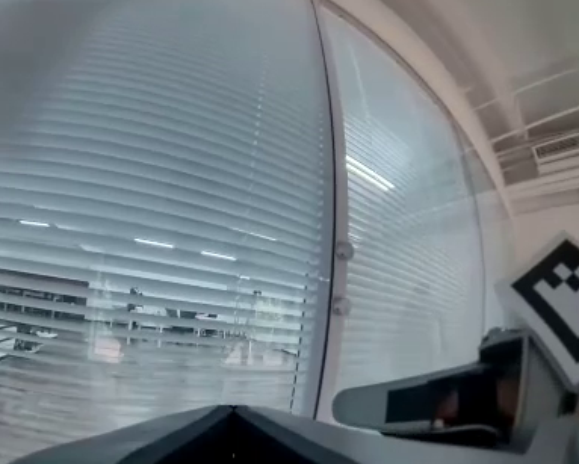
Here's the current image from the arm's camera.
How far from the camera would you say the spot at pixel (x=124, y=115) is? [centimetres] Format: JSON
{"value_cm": 29.3}
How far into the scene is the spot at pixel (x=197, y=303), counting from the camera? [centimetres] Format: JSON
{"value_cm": 28.2}
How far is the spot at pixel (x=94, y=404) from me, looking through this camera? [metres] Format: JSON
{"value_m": 0.161}
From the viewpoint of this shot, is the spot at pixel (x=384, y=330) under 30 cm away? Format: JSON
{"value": false}
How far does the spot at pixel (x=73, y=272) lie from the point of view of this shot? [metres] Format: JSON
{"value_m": 0.199}
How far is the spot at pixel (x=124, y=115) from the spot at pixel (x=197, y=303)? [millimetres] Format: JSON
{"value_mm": 315}
